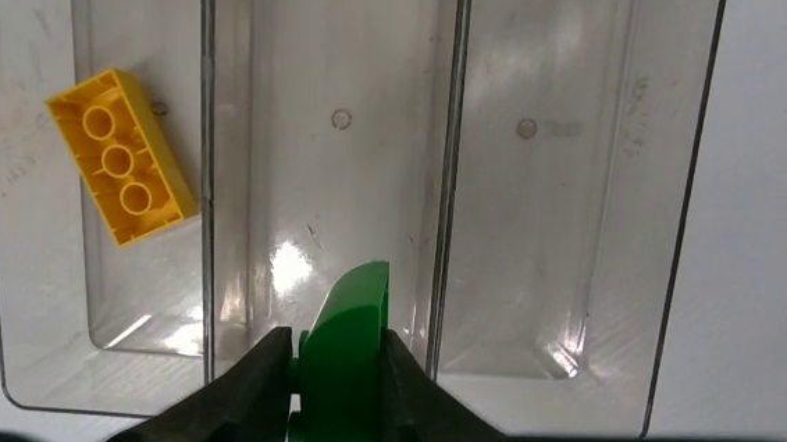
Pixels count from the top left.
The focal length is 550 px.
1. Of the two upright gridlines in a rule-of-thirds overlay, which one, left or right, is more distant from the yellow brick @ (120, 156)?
right
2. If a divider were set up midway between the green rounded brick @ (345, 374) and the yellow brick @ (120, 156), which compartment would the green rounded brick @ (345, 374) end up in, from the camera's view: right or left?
right
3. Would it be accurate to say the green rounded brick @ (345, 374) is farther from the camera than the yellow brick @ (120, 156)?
no
